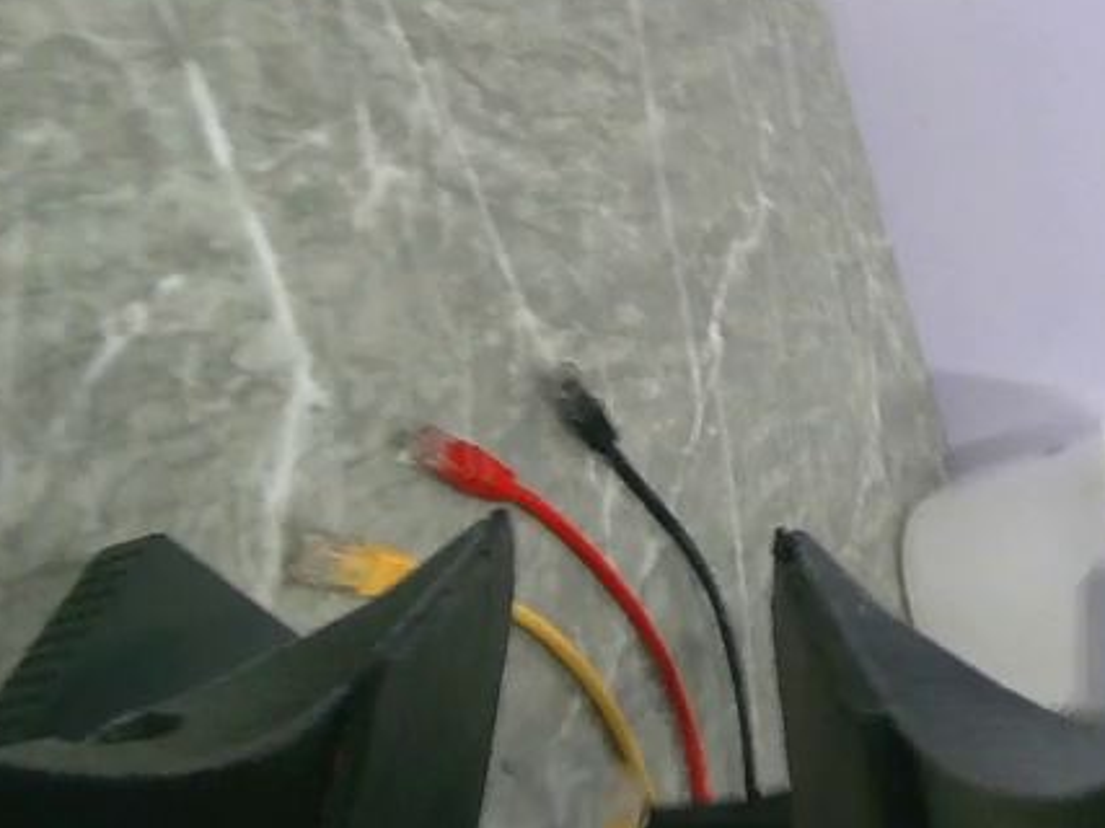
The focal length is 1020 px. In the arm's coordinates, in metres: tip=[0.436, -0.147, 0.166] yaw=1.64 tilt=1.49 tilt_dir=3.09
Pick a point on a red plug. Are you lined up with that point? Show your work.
Red plug: at (464, 464)
Spot straight below the gripper: (161, 675)
Error right in the image: about 0.089 m
Error up in the image: about 0.096 m
Image right, in the arm's axes = (cos(yaw), sin(yaw)) = (cos(1.64), sin(1.64)) = (-0.069, 0.998)
Image up, in the arm's axes = (-sin(yaw), cos(yaw)) = (-0.998, -0.069)
Move = error right * image right + error up * image up = 0.089 * (-0.069, 0.998) + 0.096 * (-0.998, -0.069) = (-0.102, 0.082) m
New position = tip + move = (0.436, -0.147) + (-0.102, 0.082) = (0.334, -0.065) m
Distance to move = sqrt((-0.102)^2 + 0.082^2) = 0.131 m
Lined up (within 0.02 m)? 0.131 >= 0.02, so no
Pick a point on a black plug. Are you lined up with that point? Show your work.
Black plug: at (578, 407)
Spot straight below the gripper: (161, 675)
Error right in the image: about 0.147 m
Error up in the image: about 0.149 m
Image right, in the arm's axes = (cos(yaw), sin(yaw)) = (cos(1.64), sin(1.64)) = (-0.069, 0.998)
Image up, in the arm's axes = (-sin(yaw), cos(yaw)) = (-0.998, -0.069)
Move = error right * image right + error up * image up = 0.147 * (-0.069, 0.998) + 0.149 * (-0.998, -0.069) = (-0.159, 0.136) m
New position = tip + move = (0.436, -0.147) + (-0.159, 0.136) = (0.277, -0.011) m
Distance to move = sqrt((-0.159)^2 + 0.136^2) = 0.209 m
Lined up (within 0.02 m)? 0.209 >= 0.02, so no
